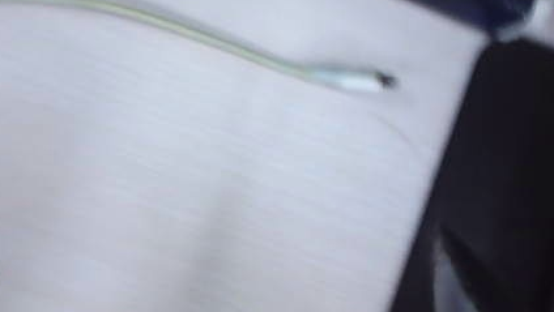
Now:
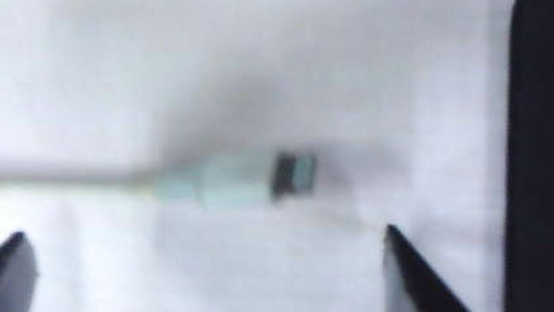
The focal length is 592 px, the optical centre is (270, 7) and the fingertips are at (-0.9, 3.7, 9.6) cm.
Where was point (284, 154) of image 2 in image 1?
[377, 76]
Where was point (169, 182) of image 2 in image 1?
[315, 73]
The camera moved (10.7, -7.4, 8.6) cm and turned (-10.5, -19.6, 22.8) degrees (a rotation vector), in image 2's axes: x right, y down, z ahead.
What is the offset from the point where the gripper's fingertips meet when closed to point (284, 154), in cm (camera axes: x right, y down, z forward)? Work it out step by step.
Match in image 1: (377, 76)
Lens distortion: small
With the camera's turn undone = (377, 76) rotated by (10.5, 19.6, -22.8) degrees = (604, -127)
Disparity in x = 604 − 284 = 320 px
Pixels from centre = 604 − 270 = 334 px
Depth = (focal length × move right − pixels from centre × move ahead) ÷ disparity = (592 × 10.7 − 334 × 8.6) ÷ 320 = (6334.4 − 2872.4) ÷ 320 = 3462 ÷ 320 = 10.8 cm
Right of the camera = (x − centre x) × depth ÷ focal length = (284 − 270) × 10.8 ÷ 592 = 0.3 cm
Down from the camera = (y − centre y) × depth ÷ focal length = (154 − 7) × 10.8 ÷ 592 = 2.7 cm
Offset = (right, down, depth) − fingertips = (0.3, 2.7, 10.8) − (-0.9, 3.7, 9.6) = (1.2, -1.0, 1.2) cm
Would the fingertips close on that exact spot? no
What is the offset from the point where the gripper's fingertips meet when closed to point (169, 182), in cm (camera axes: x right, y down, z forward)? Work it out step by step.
Match in image 1: (315, 73)
Lens distortion: small
With the camera's turn undone = (315, 73) rotated by (10.5, 19.6, -22.8) degrees = (530, -101)
Disparity in x = 530 − 169 = 361 px
Pixels from centre = 530 − 270 = 260 px
Depth = (focal length × move right − pixels from centre × move ahead) ÷ disparity = (592 × 10.7 − 260 × 8.6) ÷ 361 = (6334.4 − 2236) ÷ 361 = 4098.4 ÷ 361 = 11.4 cm
Right of the camera = (x − centre x) × depth ÷ focal length = (169 − 270) × 11.4 ÷ 592 = -1.9 cm
Down from the camera = (y − centre y) × depth ÷ focal length = (182 − 7) × 11.4 ÷ 592 = 3.4 cm
Offset = (right, down, depth) − fingertips = (-1.9, 3.4, 11.4) − (-0.9, 3.7, 9.6) = (-1.0, -0.3, 1.8) cm
Would the fingertips close on that exact spot? no
